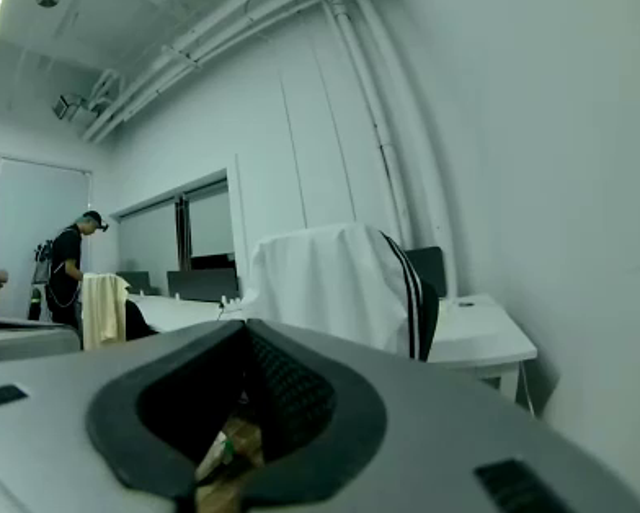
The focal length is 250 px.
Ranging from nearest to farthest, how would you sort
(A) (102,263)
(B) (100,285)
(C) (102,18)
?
(B) (100,285) < (C) (102,18) < (A) (102,263)

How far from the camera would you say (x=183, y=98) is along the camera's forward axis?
5.864ft

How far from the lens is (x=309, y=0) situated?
1183mm

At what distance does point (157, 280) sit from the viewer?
2.244 m

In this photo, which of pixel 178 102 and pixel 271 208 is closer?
pixel 271 208

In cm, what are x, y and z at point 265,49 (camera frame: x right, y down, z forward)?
(-34.2, -157.7, 145.1)

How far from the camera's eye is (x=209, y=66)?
5.388ft

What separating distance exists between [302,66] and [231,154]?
83.8 centimetres

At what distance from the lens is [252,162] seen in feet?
5.233

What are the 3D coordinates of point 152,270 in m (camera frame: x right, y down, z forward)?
(-1.748, 0.221, 2.267)

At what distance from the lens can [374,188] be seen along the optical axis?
1.352m

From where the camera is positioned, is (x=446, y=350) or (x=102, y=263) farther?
(x=102, y=263)

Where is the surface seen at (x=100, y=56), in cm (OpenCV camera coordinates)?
(-246.0, -226.4, 149.5)

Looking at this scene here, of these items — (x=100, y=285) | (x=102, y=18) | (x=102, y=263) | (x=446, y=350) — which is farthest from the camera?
(x=102, y=263)

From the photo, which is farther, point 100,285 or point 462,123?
point 462,123

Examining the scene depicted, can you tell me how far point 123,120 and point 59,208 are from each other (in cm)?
133.5

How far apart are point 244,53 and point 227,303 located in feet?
6.562

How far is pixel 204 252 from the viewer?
2.037 meters

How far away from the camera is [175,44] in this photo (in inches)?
47.51

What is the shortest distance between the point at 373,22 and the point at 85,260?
12.051ft

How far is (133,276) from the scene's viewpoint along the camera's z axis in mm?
2123

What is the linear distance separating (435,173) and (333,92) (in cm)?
78.7

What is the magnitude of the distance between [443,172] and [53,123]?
13.041 ft
